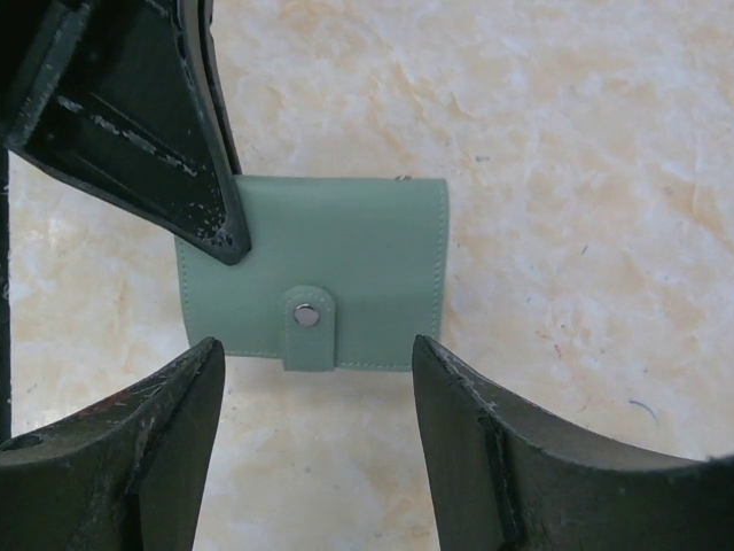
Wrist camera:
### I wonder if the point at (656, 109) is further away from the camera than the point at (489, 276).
yes

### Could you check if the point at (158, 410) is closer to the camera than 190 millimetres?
yes

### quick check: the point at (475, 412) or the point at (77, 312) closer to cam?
the point at (475, 412)

